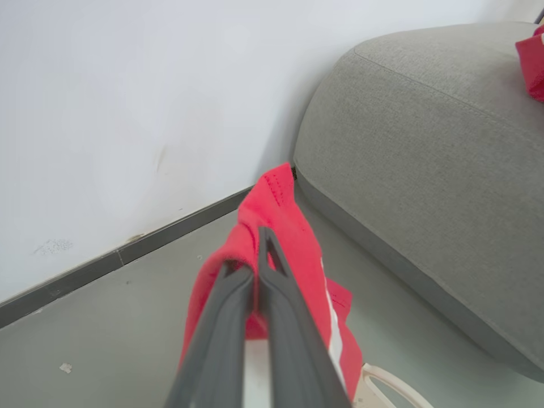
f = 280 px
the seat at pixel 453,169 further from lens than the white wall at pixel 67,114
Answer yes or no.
Yes.
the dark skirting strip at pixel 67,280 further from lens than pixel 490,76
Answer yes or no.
Yes.
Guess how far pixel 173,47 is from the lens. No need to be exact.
30 cm.
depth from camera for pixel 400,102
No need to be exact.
36 cm.
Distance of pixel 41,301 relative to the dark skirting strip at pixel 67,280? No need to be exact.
5 cm.
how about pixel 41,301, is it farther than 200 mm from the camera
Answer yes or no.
Yes.
